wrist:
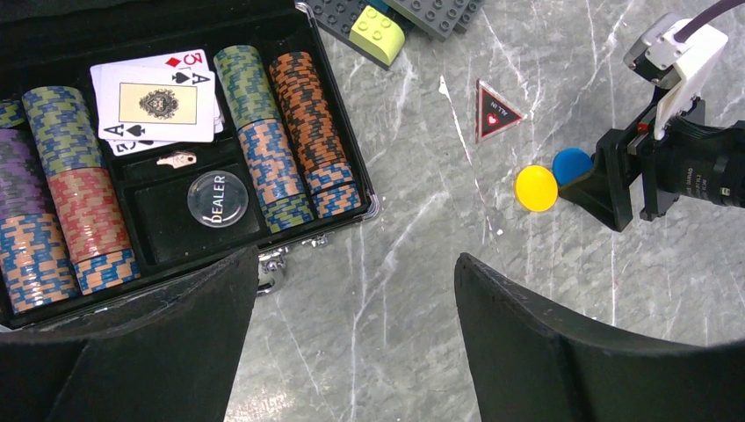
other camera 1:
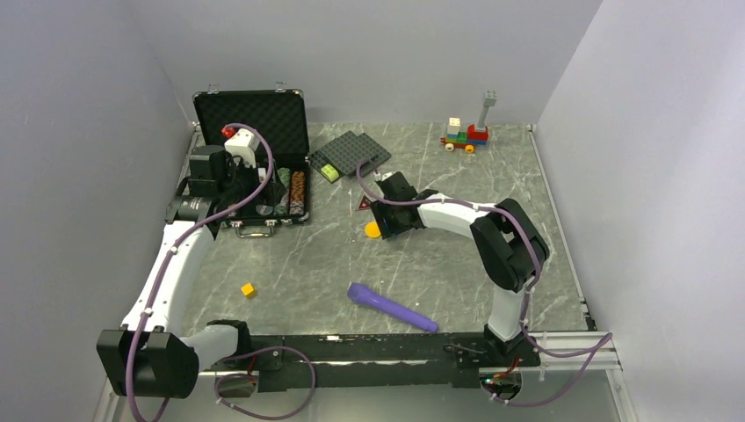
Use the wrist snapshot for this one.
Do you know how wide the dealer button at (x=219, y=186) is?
2.0 inches
